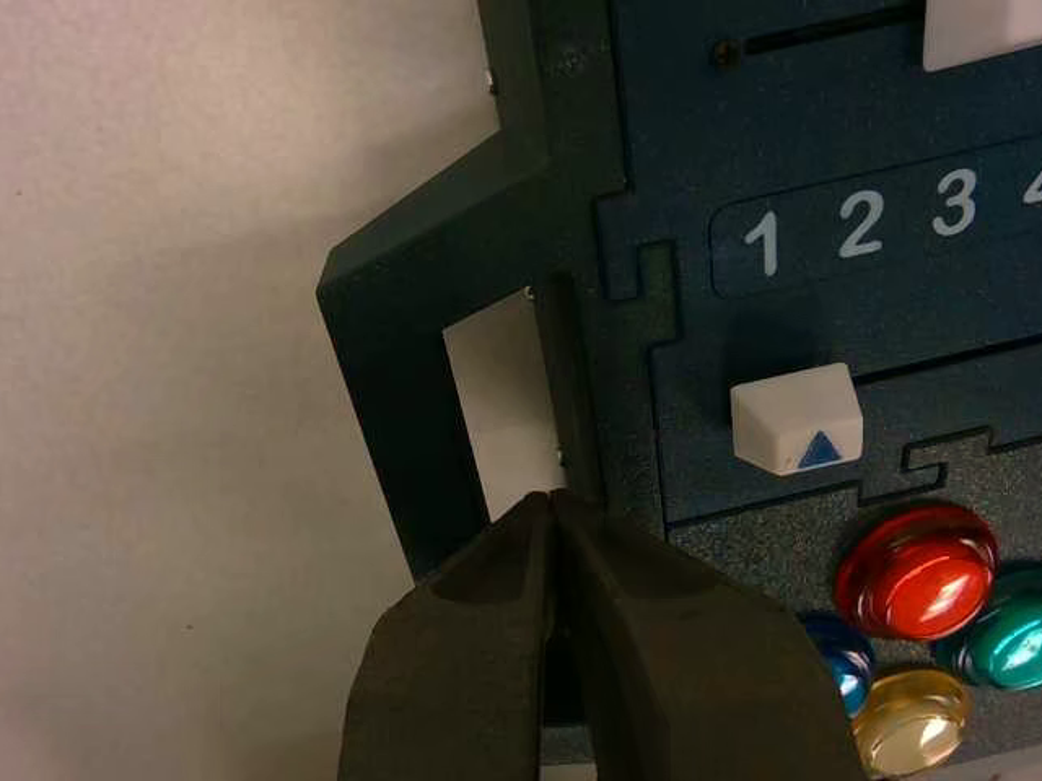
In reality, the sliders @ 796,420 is 1.9 cm wide.
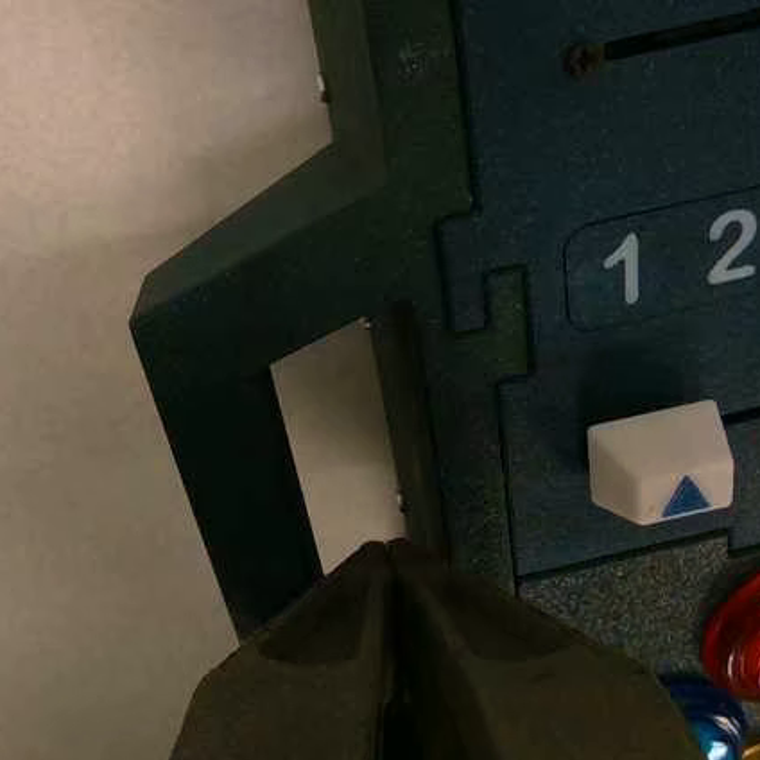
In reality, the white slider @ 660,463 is 2.0 cm wide.
